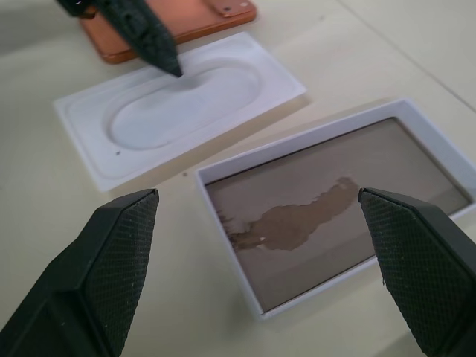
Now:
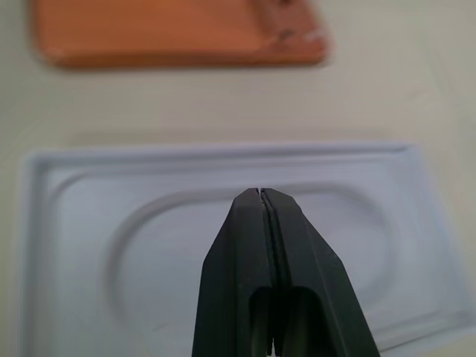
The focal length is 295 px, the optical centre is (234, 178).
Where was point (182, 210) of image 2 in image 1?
[182, 91]
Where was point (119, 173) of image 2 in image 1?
[146, 81]
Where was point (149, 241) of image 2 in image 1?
[170, 106]
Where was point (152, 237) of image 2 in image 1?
[171, 104]
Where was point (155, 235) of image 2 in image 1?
[172, 104]
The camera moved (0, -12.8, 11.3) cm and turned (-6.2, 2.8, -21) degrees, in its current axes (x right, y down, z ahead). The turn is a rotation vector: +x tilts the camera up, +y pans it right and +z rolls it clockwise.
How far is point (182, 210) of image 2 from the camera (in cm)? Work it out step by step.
Match in image 1: (182, 91)
Lens distortion: small
With the camera's turn undone = (182, 91) rotated by (6.2, -2.8, 21) degrees = (207, 38)
Shift in y = 38 - 210 = -172 px
Pixels from centre = 38 - 178 = -140 px
Depth = (focal length * move down - pixels from centre * move ahead) / shift = (295 * (-12.8) - (-140) * 11.3) / (-172) = (-3776 - (-1582)) / (-172) = -2194 / (-172) = 12.8 cm
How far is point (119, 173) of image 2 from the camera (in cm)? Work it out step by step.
Match in image 1: (146, 81)
Lens distortion: small
With the camera's turn undone = (146, 81) rotated by (6.2, -2.8, 21) degrees = (175, 13)
Shift in y = 13 - 173 = -160 px
Pixels from centre = 13 - 178 = -165 px
Depth = (focal length * move down - pixels from centre * move ahead) / shift = (295 * (-12.8) - (-165) * 11.3) / (-160) = (-3776 - (-1864.5)) / (-160) = -1911.5 / (-160) = 11.9 cm
